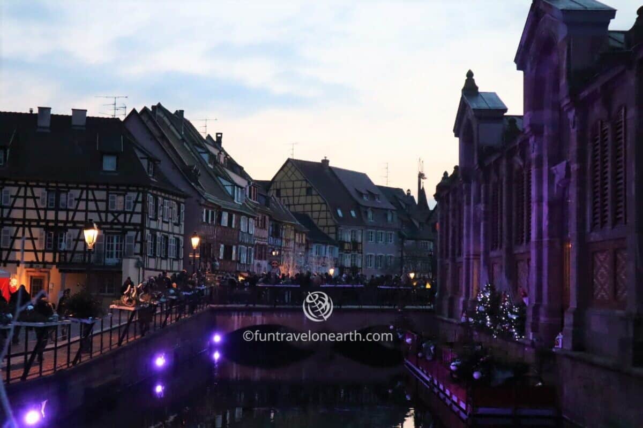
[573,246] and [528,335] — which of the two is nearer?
[573,246]

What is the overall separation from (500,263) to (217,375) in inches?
536

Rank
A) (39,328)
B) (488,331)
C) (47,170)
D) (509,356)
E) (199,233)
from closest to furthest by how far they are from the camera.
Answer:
1. (39,328)
2. (509,356)
3. (488,331)
4. (47,170)
5. (199,233)

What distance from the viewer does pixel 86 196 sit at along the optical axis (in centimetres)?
6200

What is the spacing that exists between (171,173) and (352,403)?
3947 centimetres

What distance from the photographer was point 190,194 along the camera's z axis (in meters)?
73.1

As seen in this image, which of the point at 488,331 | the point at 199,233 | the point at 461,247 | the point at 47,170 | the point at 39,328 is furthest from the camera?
the point at 199,233

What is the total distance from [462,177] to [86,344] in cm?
2501

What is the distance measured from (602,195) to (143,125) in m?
50.5

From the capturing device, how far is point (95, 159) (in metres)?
63.1

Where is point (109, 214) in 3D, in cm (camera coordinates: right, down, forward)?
(-1364, 2, 6241)

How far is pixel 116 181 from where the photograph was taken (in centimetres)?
6212

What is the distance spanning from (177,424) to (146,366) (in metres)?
7.78

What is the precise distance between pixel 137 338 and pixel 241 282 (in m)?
26.7

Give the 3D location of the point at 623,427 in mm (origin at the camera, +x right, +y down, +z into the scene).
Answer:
(6711, 4738, 21516)

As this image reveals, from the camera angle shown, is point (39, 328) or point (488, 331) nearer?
point (39, 328)

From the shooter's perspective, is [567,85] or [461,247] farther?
[461,247]

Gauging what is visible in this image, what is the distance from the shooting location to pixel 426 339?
42.8 meters

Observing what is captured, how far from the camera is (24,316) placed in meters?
24.6

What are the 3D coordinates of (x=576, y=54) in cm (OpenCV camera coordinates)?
(738, -461, 2803)

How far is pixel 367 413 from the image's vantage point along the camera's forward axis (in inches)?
1325

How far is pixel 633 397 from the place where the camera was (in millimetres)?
21125

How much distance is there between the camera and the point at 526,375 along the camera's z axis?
88.8 feet
